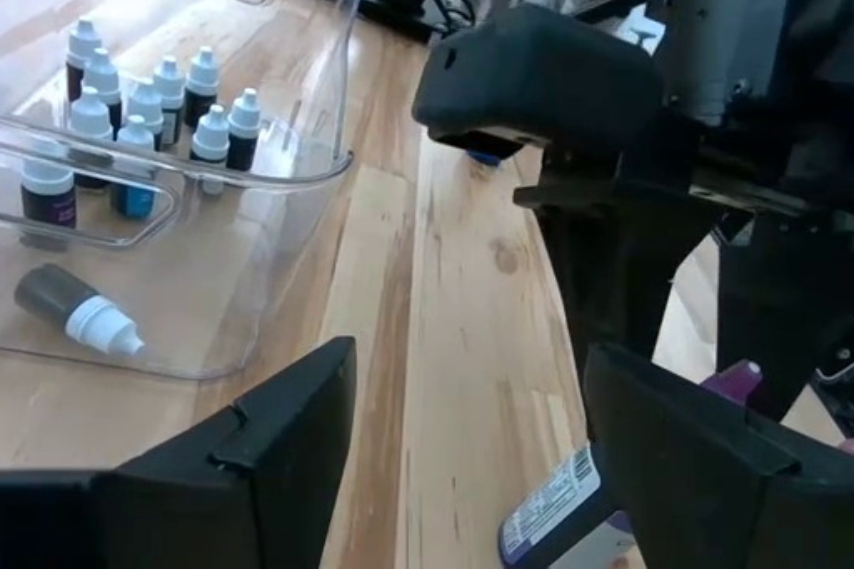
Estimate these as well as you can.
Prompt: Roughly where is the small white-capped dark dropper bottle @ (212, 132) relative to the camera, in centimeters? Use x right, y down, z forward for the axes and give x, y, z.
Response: (-11.2, -7.2, 27.4)

